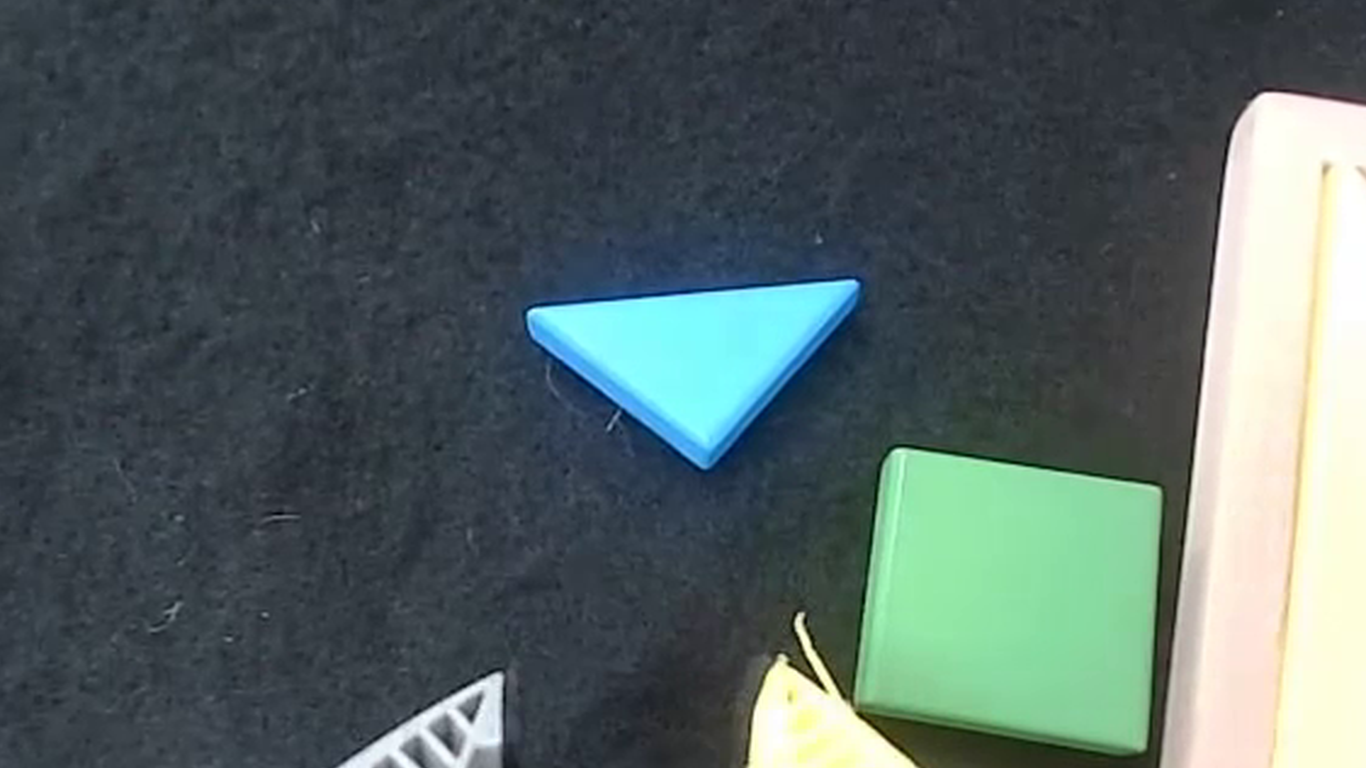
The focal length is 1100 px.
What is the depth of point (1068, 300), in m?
0.161
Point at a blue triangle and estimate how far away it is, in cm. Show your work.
Position in the image: (701, 356)
Edge pixels: (692, 293), (708, 468)
Size in the image = √((708 − 692)² + (468 − 293)²) = 176 px
Physical size ≈ 2.6 cm
Distance = focal length × physical size / size in the image = 1100 × 2.6 / 176 = 16.2 cm
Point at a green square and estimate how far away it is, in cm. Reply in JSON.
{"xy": [1014, 599], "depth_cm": 14.1}
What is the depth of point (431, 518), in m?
0.161
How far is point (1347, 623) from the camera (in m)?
0.143
